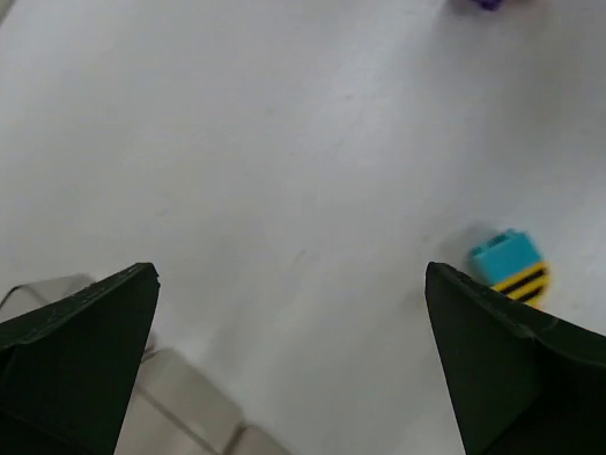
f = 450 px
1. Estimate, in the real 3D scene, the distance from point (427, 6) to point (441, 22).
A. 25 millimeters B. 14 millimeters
B.
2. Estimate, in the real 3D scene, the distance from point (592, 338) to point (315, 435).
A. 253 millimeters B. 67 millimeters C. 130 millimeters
A.
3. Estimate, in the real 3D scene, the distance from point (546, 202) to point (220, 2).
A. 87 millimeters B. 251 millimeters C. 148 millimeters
B.
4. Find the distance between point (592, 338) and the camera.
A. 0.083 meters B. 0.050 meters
A.
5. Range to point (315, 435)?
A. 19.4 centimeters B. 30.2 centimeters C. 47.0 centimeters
B.
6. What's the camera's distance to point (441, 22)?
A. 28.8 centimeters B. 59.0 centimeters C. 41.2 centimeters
A.
